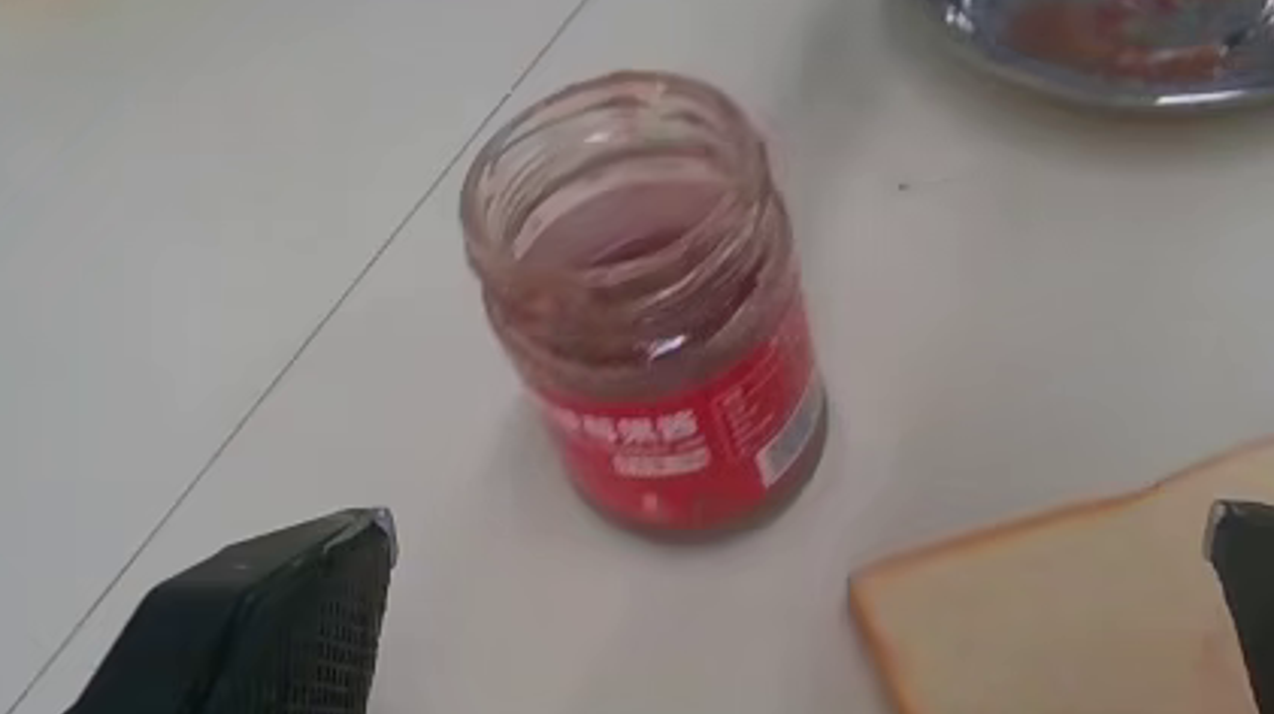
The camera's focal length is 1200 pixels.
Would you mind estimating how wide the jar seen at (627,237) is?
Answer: around 5.3 centimeters
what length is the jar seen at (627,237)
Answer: around 9.0 centimeters
